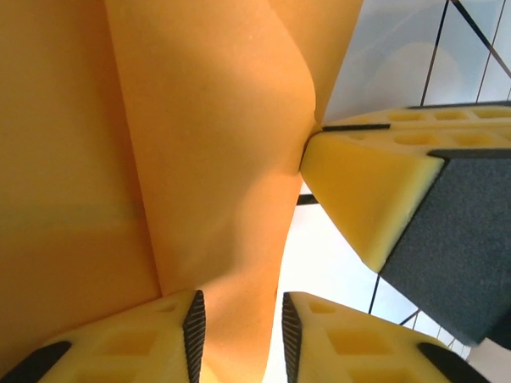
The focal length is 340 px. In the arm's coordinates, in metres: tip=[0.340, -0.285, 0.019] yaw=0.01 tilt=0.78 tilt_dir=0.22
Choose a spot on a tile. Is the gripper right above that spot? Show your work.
Tile: at (384, 71)
Going straight down, the gripper lands at: (223, 293)
Gap right in the picture ≈ 0.088 m
Gap up in the picture ≈ 0.063 m
Picture right, in the arm's axes = (cos(yaw), sin(yaw)) = (cos(0.01), sin(0.01)) = (1.000, 0.010)
Picture up, in the arm's axes = (-sin(yaw), cos(yaw)) = (-0.010, 1.000)
Move = gap right × picture right + gap up × picture up = 0.088 × (1.000, 0.010) + 0.063 × (-0.010, 1.000) = (0.087, 0.064) m
Goal = tip + move = (0.340, -0.285) + (0.087, 0.064) = (0.427, -0.221) m
Distance to move = √(0.087² + 0.064²) = 0.108 m
Lined up (within 0.02 m)? 0.108 ≥ 0.02, so no
